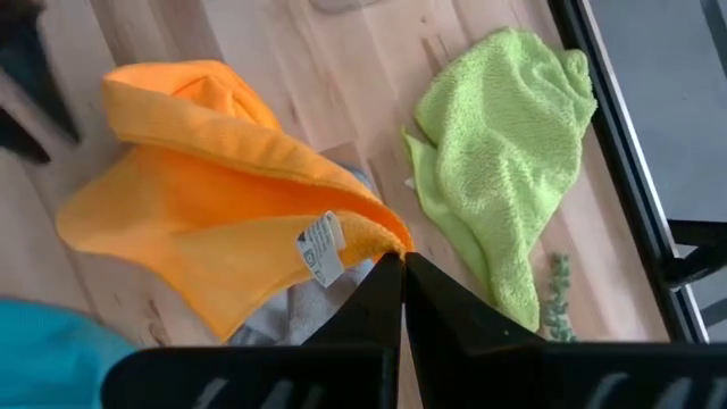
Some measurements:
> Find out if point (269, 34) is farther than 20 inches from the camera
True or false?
False
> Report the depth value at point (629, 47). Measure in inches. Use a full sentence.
The estimated depth of point (629, 47) from the camera is 14.4 inches.
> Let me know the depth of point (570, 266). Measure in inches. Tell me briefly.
The photo places point (570, 266) at a depth of 14.4 inches.
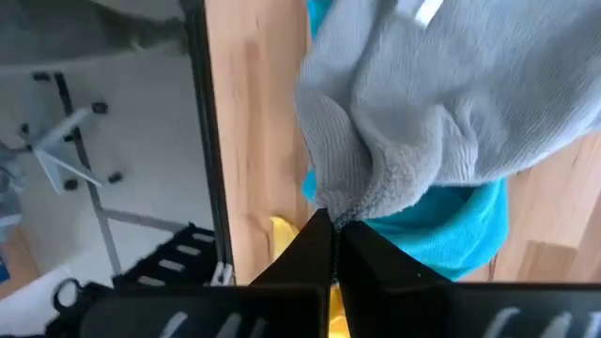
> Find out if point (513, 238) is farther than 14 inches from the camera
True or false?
False
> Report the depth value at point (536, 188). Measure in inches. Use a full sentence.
The estimated depth of point (536, 188) from the camera is 8.8 inches.
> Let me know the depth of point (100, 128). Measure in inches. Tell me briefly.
The photo places point (100, 128) at a depth of 58.6 inches.
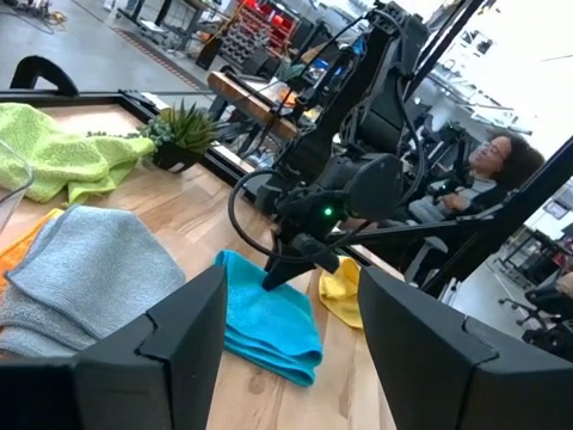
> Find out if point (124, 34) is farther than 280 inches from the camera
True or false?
False
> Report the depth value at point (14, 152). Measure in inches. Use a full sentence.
The estimated depth of point (14, 152) from the camera is 16.8 inches.
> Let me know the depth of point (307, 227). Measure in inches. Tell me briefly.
The photo places point (307, 227) at a depth of 19.1 inches.
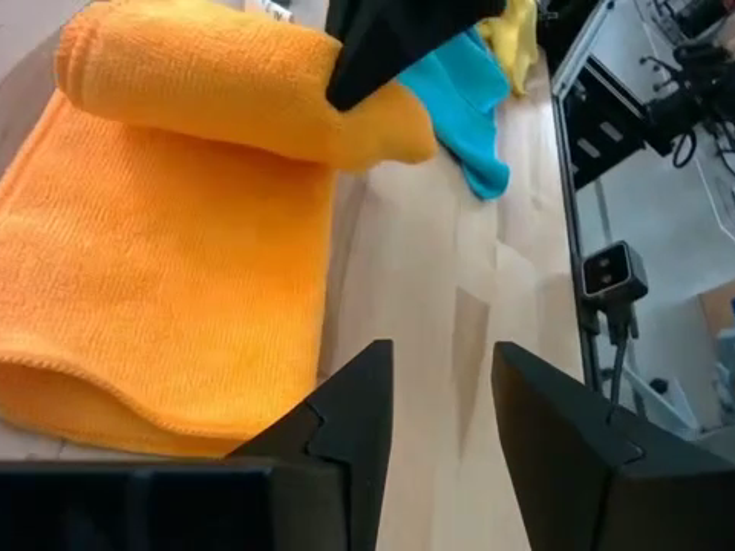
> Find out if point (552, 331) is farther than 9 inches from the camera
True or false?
True
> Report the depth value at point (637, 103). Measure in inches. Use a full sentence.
The estimated depth of point (637, 103) from the camera is 30.0 inches.
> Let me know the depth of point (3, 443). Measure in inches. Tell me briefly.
The photo places point (3, 443) at a depth of 7.3 inches.
